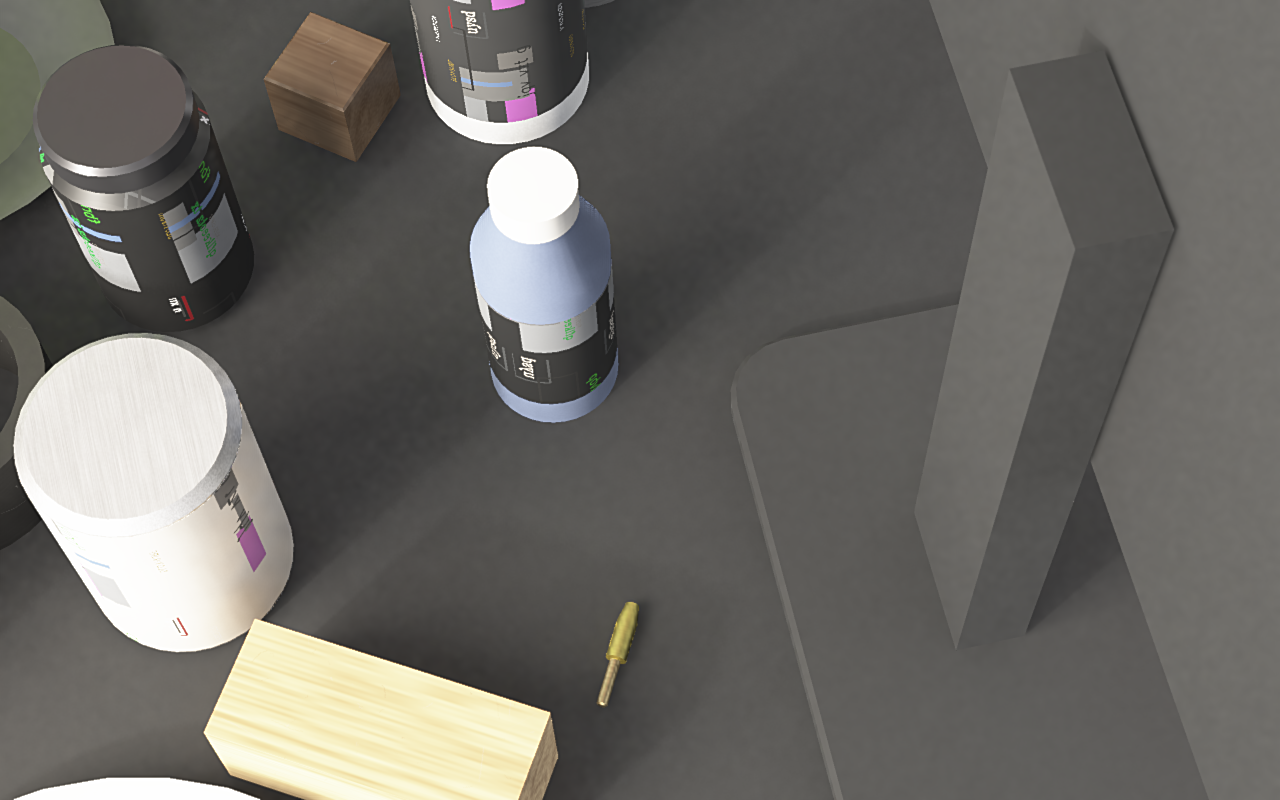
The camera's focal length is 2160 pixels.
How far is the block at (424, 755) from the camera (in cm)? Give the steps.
Physical size ≈ 11.4 cm
Endpoints: (222, 691), (543, 793)
Size in pixels = √((543 - 222)² + (793 - 691)²) = 337 px
Depth = focal length × physical size / size in pixels = 2160 × 11.4 / 337 = 73.1 cm
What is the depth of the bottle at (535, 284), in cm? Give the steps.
Physical size ≈ 4.7 cm
Endpoints: (476, 290), (612, 278)
Size in pixels = √((612 - 476)² + (290 - 278)²) = 137 px
Depth = focal length × physical size / size in pixels = 2160 × 4.7 / 137 = 74.1 cm
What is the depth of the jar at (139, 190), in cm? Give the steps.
Physical size ≈ 5.9 cm
Endpoints: (69, 223), (220, 153)
Size in pixels = √((220 - 69)² + (223 - 153)²) = 166 px
Depth = focal length × physical size / size in pixels = 2160 × 5.9 / 166 = 76.8 cm
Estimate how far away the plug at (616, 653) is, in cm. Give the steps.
Physical size ≈ 3.9 cm
Endpoints: (600, 706), (633, 603)
Size in pixels = √((633 - 600)² + (706 - 603)²) = 108 px
Depth = focal length × physical size / size in pixels = 2160 × 3.9 / 108 = 78.0 cm
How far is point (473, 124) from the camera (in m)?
0.869
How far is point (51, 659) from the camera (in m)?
0.778
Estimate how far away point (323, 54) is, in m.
0.855
